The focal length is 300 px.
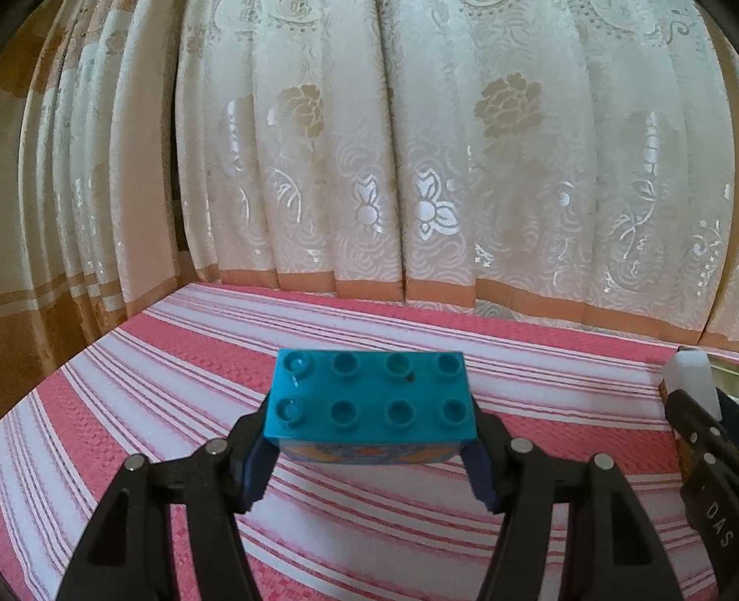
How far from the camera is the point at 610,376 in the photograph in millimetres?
240

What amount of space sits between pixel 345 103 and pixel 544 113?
0.221m

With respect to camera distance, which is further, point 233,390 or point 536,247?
point 536,247

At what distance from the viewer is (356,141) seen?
0.305 metres

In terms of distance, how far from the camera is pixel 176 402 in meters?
0.219

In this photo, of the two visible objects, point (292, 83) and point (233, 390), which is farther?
point (292, 83)

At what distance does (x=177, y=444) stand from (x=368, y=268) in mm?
296

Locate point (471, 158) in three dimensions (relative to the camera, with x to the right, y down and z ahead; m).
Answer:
(0.124, -0.174, 0.324)

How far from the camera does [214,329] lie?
33.9cm

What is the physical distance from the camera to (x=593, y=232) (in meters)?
0.281

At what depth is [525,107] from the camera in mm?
248

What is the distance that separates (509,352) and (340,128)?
31.1 centimetres

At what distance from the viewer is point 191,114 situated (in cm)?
35.4

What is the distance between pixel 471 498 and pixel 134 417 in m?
0.280

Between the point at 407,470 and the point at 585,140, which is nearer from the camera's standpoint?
the point at 407,470

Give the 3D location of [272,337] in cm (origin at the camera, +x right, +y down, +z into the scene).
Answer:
(-10.9, 4.2, 32.6)

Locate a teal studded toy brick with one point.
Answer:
(369,399)

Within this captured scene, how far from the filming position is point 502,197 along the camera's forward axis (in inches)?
12.55
